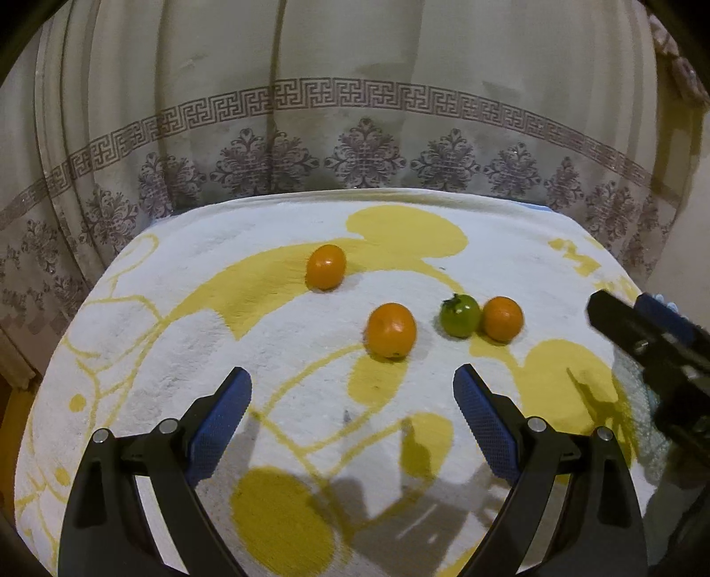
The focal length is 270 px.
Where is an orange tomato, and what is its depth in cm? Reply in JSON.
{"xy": [390, 331], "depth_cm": 18.7}
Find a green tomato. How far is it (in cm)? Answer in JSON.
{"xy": [459, 315], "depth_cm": 20.2}
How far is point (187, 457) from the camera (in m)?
0.058
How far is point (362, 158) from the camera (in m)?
0.435
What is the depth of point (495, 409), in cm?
7.8
